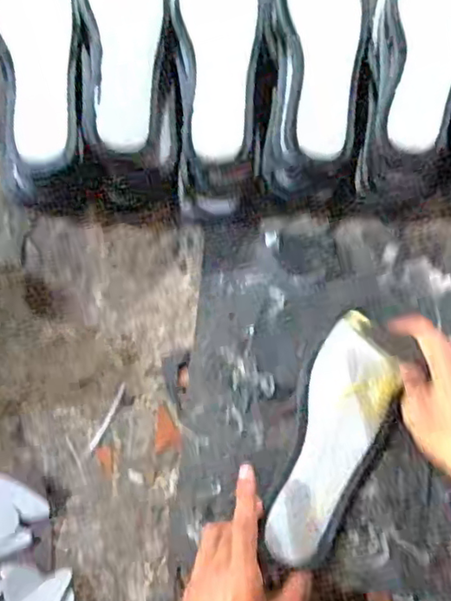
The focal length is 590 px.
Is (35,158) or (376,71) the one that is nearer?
(35,158)

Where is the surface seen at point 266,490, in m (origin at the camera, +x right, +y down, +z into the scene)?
(0.036, 0.168, 0.517)

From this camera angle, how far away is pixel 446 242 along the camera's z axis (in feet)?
2.023

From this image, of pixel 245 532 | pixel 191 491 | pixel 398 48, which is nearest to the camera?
pixel 245 532

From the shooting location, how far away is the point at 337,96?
561 millimetres

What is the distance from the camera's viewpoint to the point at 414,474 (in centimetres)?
53.1

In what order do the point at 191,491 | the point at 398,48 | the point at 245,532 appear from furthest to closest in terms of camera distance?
1. the point at 398,48
2. the point at 191,491
3. the point at 245,532

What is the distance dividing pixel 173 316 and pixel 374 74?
31.4cm

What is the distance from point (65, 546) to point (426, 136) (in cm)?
49.7

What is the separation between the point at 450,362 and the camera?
43.7cm

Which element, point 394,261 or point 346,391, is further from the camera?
point 394,261

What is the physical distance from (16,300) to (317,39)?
38.7 centimetres

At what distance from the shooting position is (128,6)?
0.565m

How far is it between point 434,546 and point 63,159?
0.484 metres

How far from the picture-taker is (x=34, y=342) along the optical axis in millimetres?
573

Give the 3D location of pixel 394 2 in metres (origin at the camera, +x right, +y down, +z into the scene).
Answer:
(0.164, -0.291, 0.595)

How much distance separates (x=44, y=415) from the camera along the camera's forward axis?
0.549 m

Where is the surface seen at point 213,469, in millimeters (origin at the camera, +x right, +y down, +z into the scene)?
(-11, 154, 530)

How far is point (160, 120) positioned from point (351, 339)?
278 mm

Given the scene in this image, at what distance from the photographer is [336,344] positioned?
21.60 inches

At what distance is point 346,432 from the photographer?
0.533m

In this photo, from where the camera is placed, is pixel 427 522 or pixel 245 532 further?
pixel 427 522

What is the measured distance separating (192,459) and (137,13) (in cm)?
42.3
